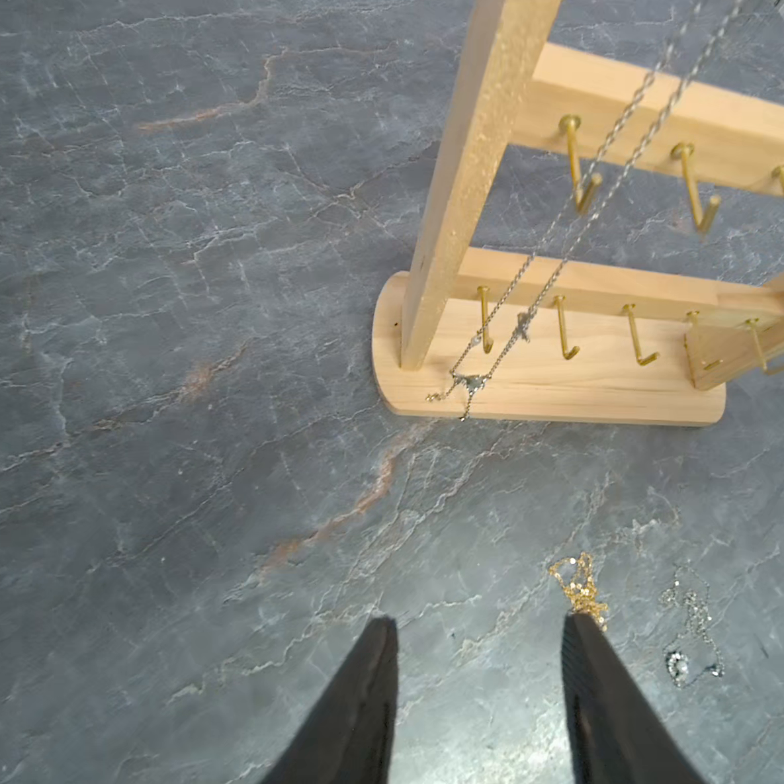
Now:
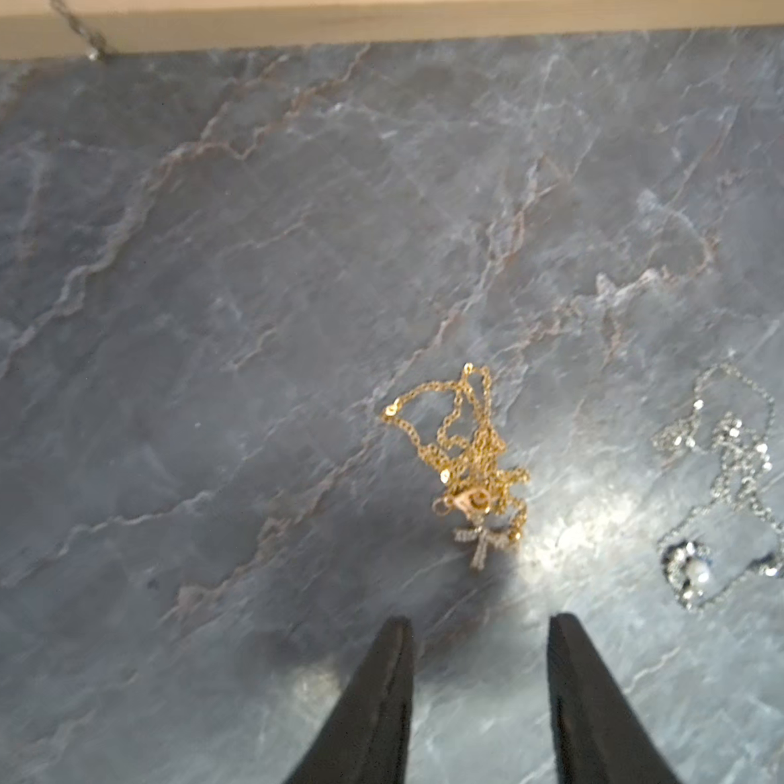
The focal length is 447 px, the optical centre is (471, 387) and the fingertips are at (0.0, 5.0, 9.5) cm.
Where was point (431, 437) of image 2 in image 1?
[567, 582]
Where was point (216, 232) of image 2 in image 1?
[493, 485]
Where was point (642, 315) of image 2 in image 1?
[651, 539]
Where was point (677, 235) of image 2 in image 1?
[663, 506]
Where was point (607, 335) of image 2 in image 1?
[637, 545]
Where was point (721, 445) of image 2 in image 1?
[687, 604]
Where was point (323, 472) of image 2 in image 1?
[524, 593]
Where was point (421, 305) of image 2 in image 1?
[564, 524]
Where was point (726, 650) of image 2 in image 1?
[698, 715]
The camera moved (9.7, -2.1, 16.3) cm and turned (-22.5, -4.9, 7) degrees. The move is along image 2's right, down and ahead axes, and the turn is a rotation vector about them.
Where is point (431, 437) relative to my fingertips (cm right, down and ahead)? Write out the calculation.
Same point in image 1: (567, 582)
Lens distortion: small
Corrected for the turn = (567, 582) rotated by (22.5, 4.9, -7) degrees = (610, 383)
Disparity in x = 610 - 431 = 179 px
Pixels from centre = 610 - 471 = 139 px
Depth = (focal length * move right - pixels from centre * move ahead) / disparity = (447 * 9.7 - 139 * 16.3) / 179 = (4335.9 - 2265.7) / 179 = 2070.2 / 179 = 11.6 cm
Right of the camera = (x - centre x) * depth / focal length = (431 - 471) * 11.6 / 447 = -1.0 cm
Down from the camera = (y - centre y) * depth / focal length = (437 - 387) * 11.6 / 447 = 1.3 cm
Offset = (right, down, depth) - fingertips = (-1.0, 1.3, 11.6) - (0.0, 5.0, 9.5) = (-1.0, -3.7, 2.1) cm
Between the fingers? no
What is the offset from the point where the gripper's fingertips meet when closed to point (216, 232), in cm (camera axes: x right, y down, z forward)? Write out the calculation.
Same point in image 1: (493, 485)
Lens distortion: small
Corrected for the turn = (493, 485) rotated by (22.5, 4.9, -7) degrees = (533, 302)
Disparity in x = 533 - 216 = 317 px
Pixels from centre = 533 - 471 = 62 px
Depth = (focal length * move right - pixels from centre * move ahead) / disparity = (447 * 9.7 - 62 * 16.3) / 317 = (4335.9 - 1010.6) / 317 = 3325.3 / 317 = 10.5 cm
Right of the camera ≈ -6.0 cm
Down from the camera ≈ -3.4 cm
Offset = (right, down, depth) - fingertips = (-6.0, -3.4, 10.5) - (0.0, 5.0, 9.5) = (-6.0, -8.4, 1.0) cm
Between the fingers? no
